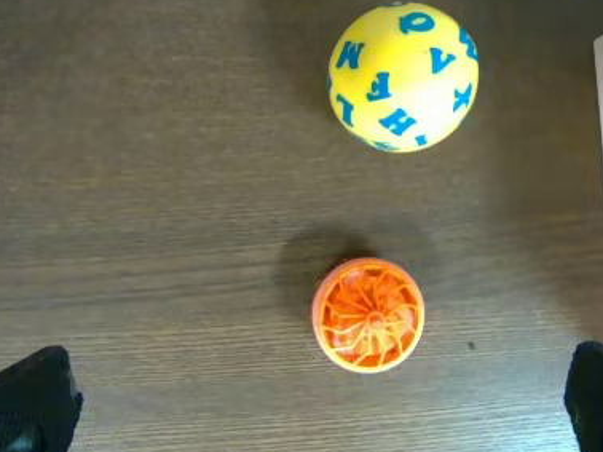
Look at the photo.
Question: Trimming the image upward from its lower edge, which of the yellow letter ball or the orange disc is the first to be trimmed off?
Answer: The orange disc

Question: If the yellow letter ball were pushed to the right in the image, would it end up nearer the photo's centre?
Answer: No

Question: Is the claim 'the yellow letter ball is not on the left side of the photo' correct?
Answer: Yes

